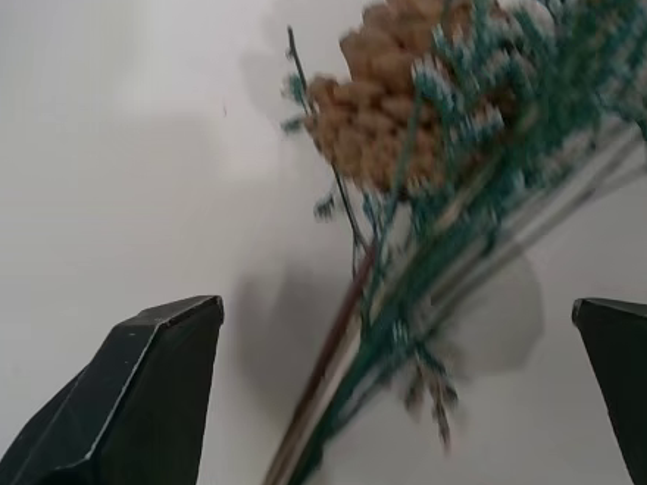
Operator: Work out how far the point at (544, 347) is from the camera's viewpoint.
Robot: I'd estimate 4.5 inches.
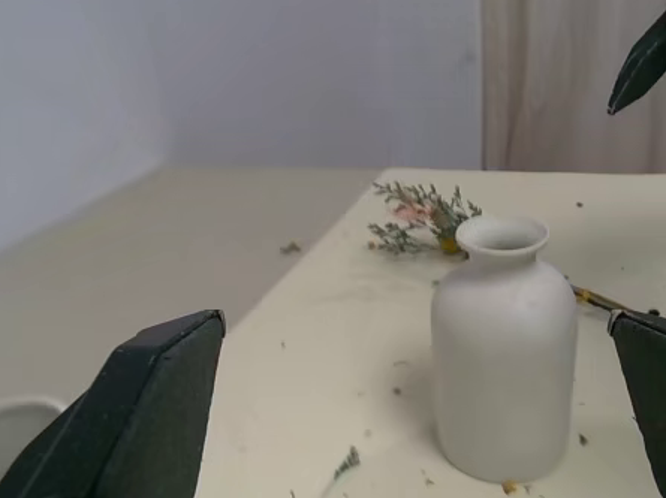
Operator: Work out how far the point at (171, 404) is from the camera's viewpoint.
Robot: I'd estimate 3.0 inches.
